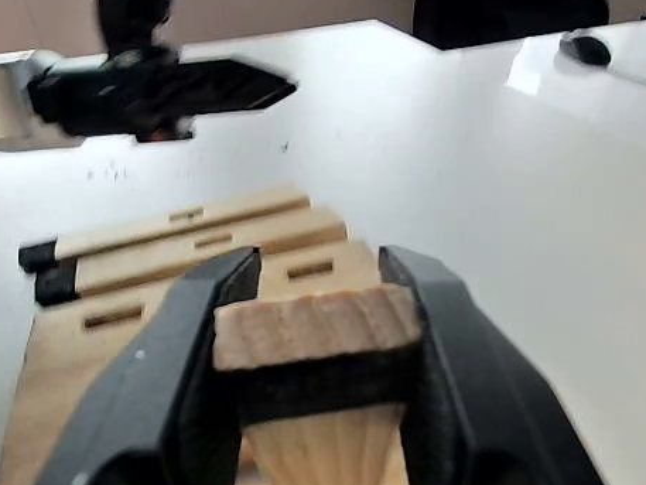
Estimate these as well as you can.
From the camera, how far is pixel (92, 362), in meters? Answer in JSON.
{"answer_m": 0.263}
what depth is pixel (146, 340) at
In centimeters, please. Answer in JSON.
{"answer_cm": 6.6}
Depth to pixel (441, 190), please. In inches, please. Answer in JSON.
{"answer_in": 16.9}
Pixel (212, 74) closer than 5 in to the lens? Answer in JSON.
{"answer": false}
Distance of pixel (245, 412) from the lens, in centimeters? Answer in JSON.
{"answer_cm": 7.2}
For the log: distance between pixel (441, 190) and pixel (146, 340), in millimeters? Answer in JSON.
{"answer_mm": 398}
